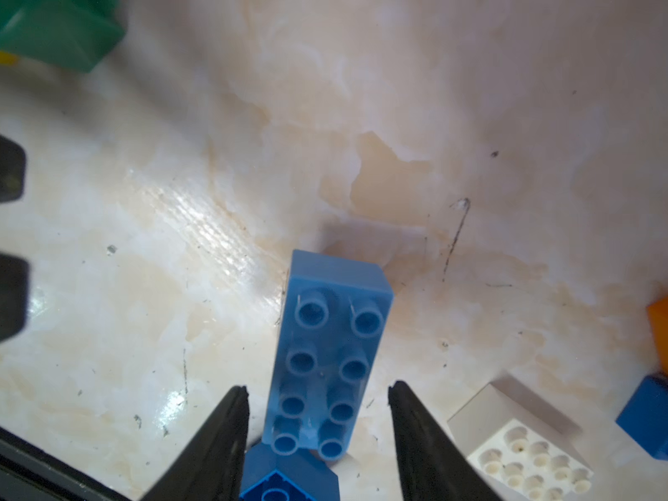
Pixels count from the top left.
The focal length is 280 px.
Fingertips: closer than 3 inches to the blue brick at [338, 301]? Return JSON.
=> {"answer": true}
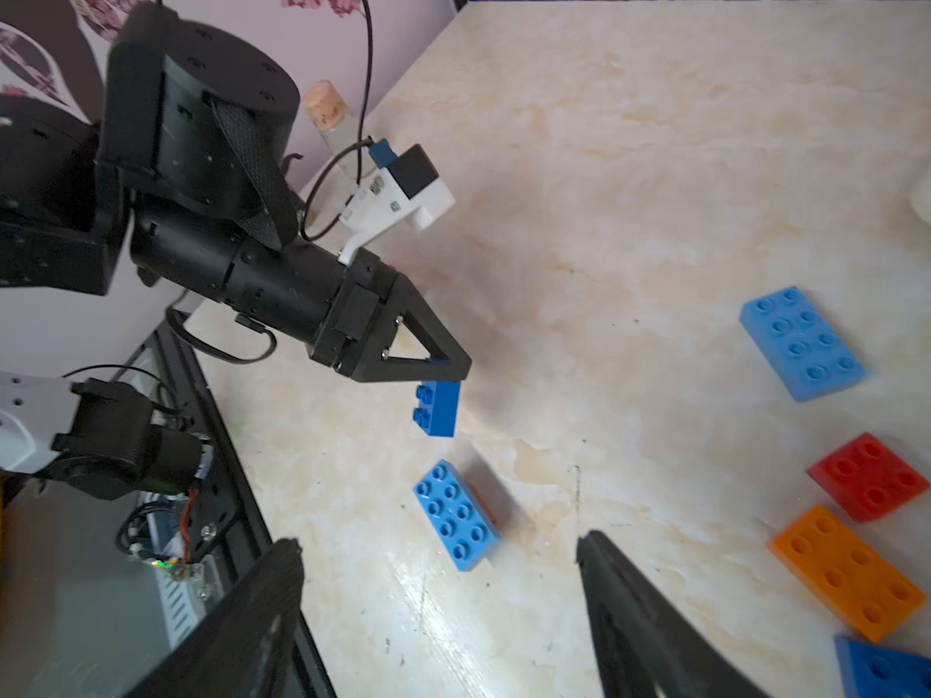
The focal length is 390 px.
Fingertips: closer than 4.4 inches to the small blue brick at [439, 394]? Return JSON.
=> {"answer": false}
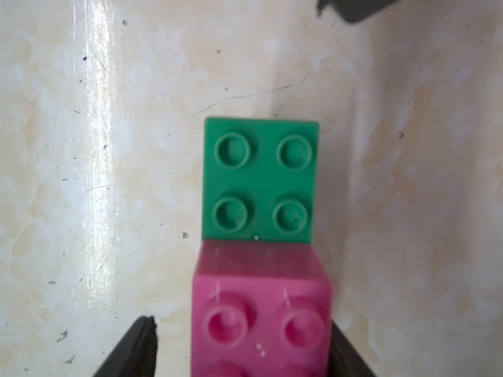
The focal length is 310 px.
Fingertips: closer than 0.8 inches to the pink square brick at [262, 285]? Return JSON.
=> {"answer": false}
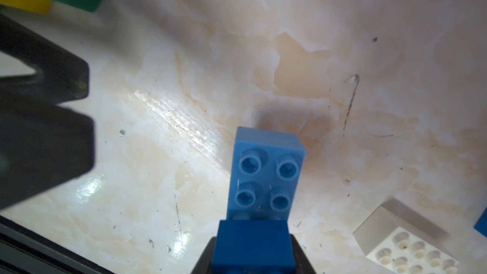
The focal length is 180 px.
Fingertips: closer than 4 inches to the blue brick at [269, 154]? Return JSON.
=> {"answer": true}
